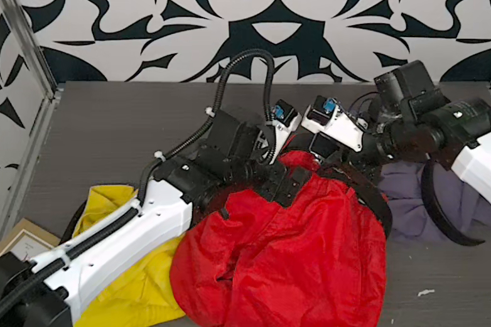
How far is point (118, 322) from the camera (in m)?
0.801
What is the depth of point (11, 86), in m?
1.104
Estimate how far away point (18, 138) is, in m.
1.160
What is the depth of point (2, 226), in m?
1.030
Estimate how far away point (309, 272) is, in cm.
73.6
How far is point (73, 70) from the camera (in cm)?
122.7
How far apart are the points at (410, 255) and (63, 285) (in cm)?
70.1
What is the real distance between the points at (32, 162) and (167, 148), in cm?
64.5
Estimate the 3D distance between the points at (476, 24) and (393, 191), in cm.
48.0
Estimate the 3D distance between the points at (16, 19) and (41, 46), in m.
0.094
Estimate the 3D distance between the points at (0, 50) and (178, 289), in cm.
68.1
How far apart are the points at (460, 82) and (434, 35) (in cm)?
17.4
